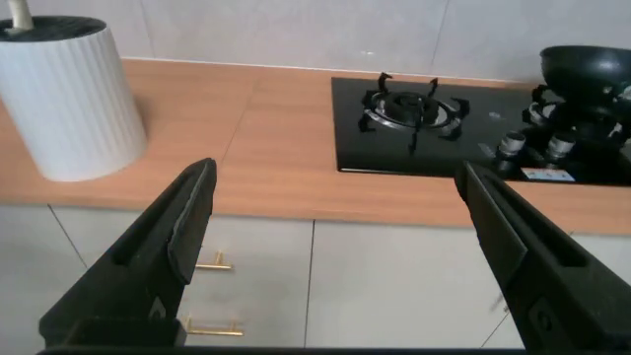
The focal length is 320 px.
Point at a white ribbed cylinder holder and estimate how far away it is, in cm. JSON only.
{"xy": [66, 97], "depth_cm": 40.4}
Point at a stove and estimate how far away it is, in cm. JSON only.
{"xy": [415, 127], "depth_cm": 64.4}
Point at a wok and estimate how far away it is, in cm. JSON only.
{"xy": [596, 92], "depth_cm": 57.6}
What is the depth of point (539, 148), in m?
0.62
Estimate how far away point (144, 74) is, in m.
0.83
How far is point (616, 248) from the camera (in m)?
0.49
